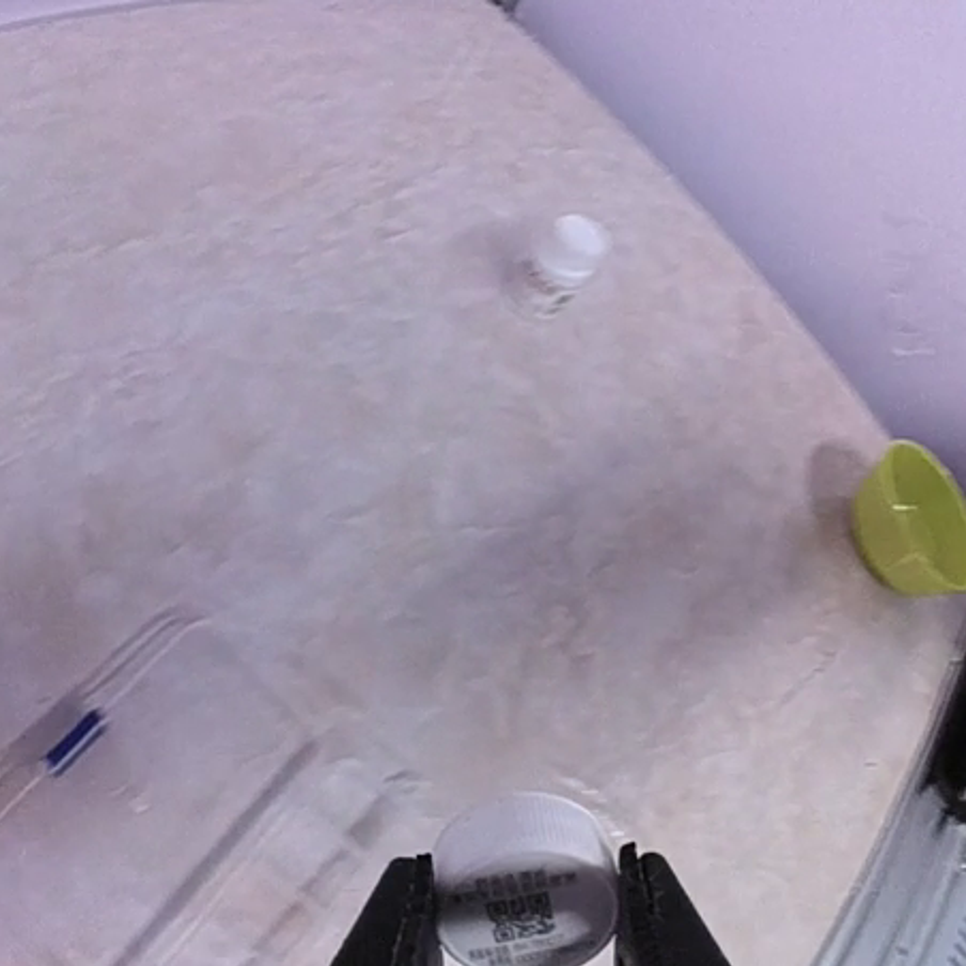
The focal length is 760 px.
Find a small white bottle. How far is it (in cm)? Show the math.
Location: (567, 255)
Edges: (534, 243), (581, 283)
Size in pixels = sqrt((581 - 534)**2 + (283 - 243)**2) = 62 px
Physical size ~ 3.3 cm
Depth = focal length * physical size / size in pixels = 760 * 3.3 / 62 = 40.5 cm
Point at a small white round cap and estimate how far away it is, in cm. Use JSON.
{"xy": [524, 866], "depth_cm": 8.5}
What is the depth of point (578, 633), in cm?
33.7
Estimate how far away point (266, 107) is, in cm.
39.9
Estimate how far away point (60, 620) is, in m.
0.232
